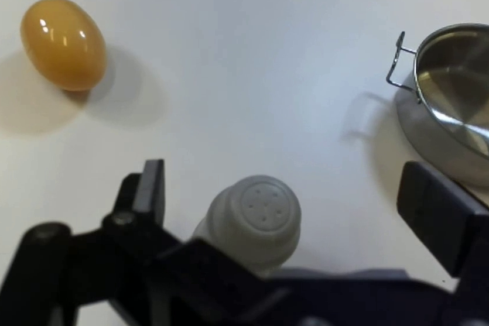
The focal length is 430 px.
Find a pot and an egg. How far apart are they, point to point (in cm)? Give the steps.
Pot: pixel (484, 98), depth ≈ 27.9 cm
Egg: pixel (60, 32), depth ≈ 23.4 cm
Offset across the image ≈ 26.3 cm
Depth offset = 27.9 - 23.4 = 4.5 cm
Distance = √(offset across the image² + depth offset²) = √(26.3² + 4.5²) = 26.7 cm
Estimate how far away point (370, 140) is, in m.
0.261
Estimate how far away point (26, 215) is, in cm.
22.4
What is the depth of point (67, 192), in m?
0.231
